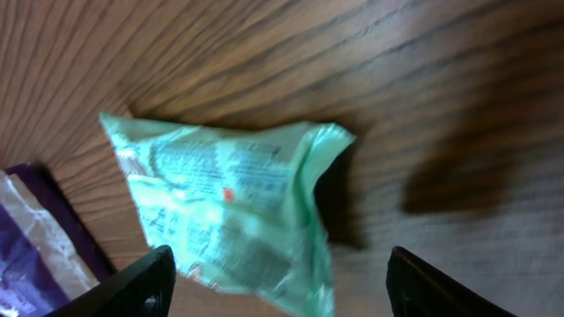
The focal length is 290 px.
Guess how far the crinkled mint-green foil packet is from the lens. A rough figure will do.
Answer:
12cm
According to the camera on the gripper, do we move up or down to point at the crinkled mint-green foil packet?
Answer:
up
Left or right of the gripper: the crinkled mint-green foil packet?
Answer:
left
